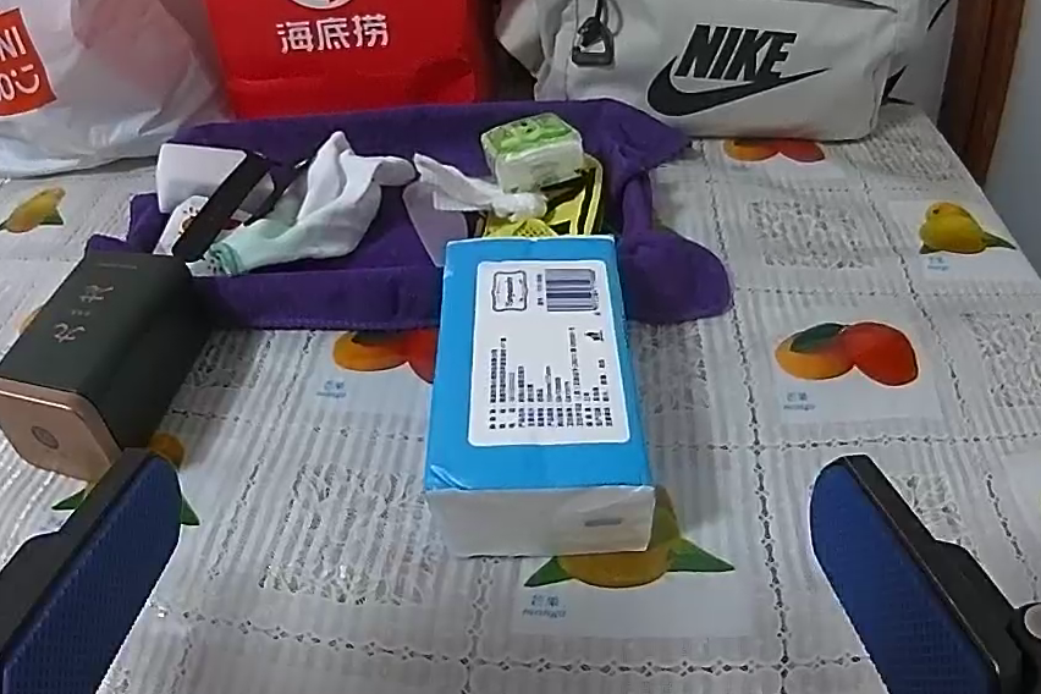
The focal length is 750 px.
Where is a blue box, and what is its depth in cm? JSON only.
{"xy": [539, 467], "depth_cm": 28.0}
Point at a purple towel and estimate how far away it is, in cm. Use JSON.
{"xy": [383, 285], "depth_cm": 41.4}
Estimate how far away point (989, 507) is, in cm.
29.2
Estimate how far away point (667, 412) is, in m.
0.368
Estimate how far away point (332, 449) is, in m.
0.364
